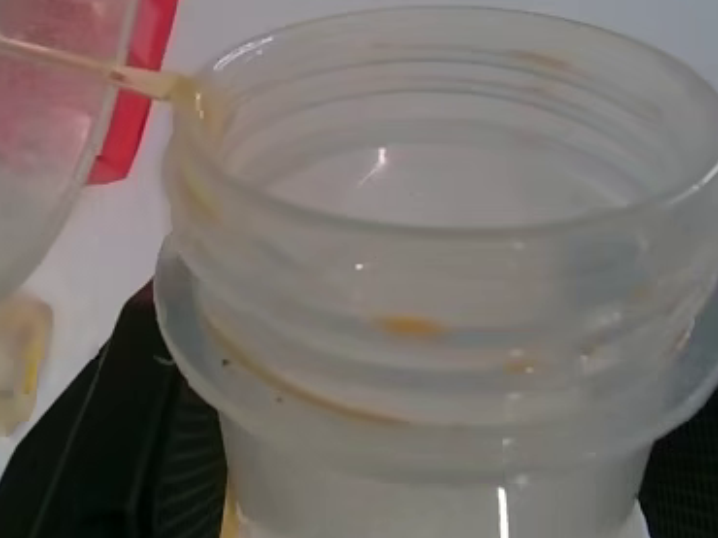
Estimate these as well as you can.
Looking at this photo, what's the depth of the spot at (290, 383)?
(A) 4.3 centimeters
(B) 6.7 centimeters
B
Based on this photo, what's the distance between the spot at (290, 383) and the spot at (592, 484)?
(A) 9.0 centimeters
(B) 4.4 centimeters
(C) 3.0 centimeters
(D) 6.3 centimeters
C
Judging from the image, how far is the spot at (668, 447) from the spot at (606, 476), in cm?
0.9 centimeters
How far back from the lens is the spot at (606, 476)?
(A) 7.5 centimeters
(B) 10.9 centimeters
A
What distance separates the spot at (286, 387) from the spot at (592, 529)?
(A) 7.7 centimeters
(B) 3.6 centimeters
B
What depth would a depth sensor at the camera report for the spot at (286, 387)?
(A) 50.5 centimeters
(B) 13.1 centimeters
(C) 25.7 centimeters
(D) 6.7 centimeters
D
